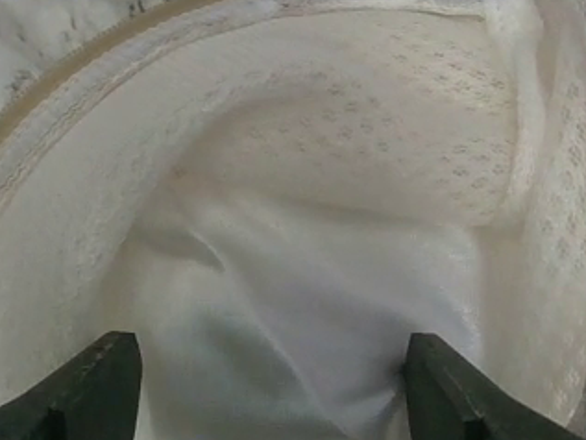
distance camera point (63, 378)
Answer in millimetres. No need to be exact.
117
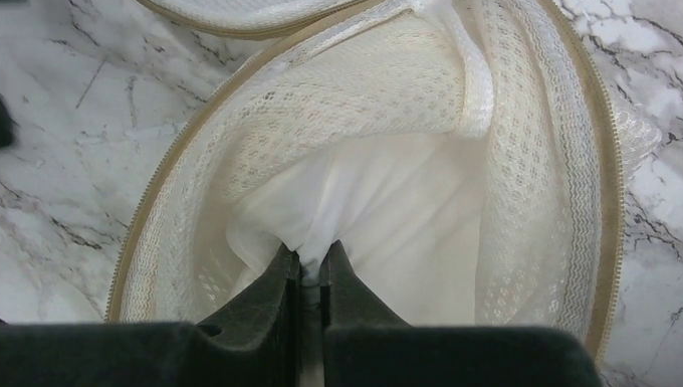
distance camera point (625, 49)
Answer in millimetres. No need to be exact.
214
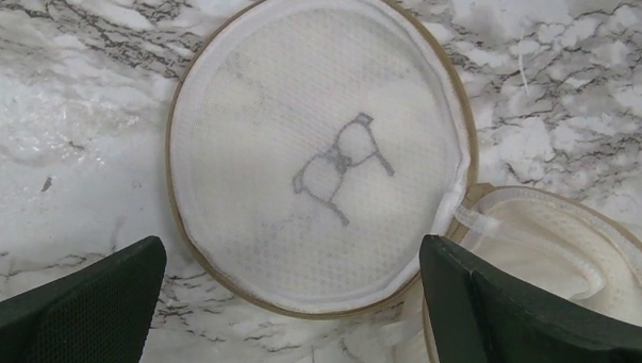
distance camera point (78, 246)
Answer in millimetres. No need to be exact.
192
